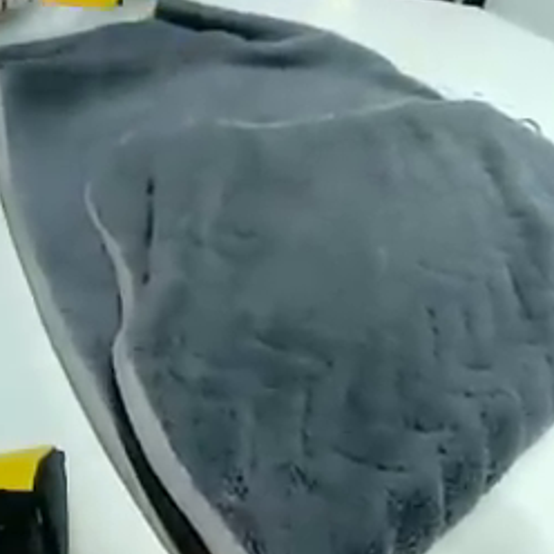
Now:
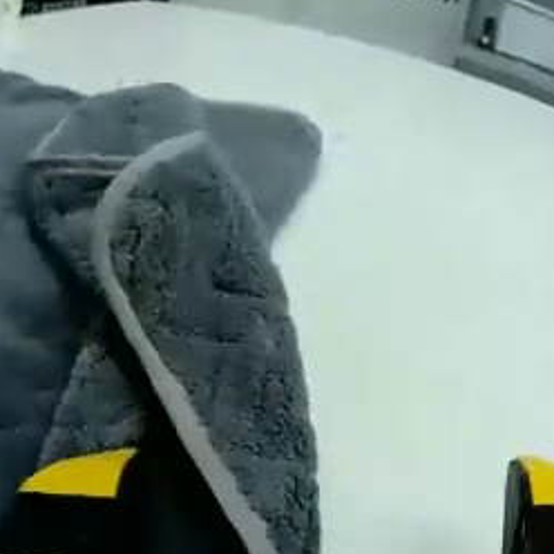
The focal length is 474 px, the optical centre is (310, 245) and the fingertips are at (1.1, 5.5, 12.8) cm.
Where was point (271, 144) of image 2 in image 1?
out of view
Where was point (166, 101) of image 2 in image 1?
[540, 143]
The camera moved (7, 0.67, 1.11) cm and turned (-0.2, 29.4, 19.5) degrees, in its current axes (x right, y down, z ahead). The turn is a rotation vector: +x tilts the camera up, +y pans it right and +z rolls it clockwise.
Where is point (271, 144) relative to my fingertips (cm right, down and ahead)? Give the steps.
Same point in image 1: out of view, so can't triangulate
Depth by eye: about 30.6 cm
Right of the camera: about -2.6 cm
Down from the camera: about -6.7 cm
From the fingertips = (right, down, depth) - fingertips = (-2.6, -6.7, 30.6) - (1.1, 5.5, 12.8) = (-3.7, -12.2, 17.8) cm
Between the fingers? no
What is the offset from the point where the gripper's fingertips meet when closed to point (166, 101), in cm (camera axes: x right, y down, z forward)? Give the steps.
Same point in image 1: (540, 143)
Lens distortion: too large to triangulate
Depth by eye: about 28.8 cm
Right of the camera: about -9.4 cm
Down from the camera: about -9.4 cm
From the fingertips = (right, down, depth) - fingertips = (-9.4, -9.4, 28.8) - (1.1, 5.5, 12.8) = (-10.5, -14.9, 16.0) cm
Between the fingers? no
